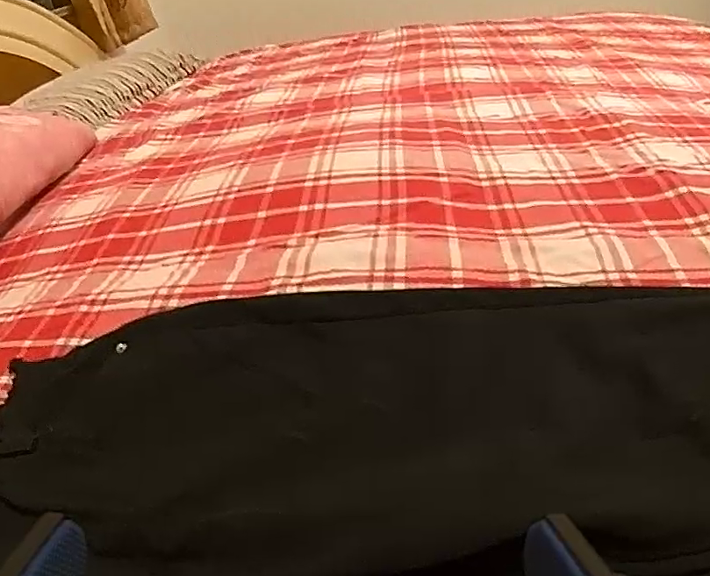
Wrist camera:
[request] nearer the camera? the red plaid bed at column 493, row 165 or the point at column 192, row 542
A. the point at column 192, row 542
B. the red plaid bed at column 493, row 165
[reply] A.
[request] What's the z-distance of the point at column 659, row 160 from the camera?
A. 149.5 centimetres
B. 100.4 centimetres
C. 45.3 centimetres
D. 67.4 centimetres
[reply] C.
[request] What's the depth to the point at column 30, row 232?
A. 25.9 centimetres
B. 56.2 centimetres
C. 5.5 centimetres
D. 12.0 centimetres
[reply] B.
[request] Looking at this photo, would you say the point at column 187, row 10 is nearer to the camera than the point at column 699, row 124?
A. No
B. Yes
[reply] A.
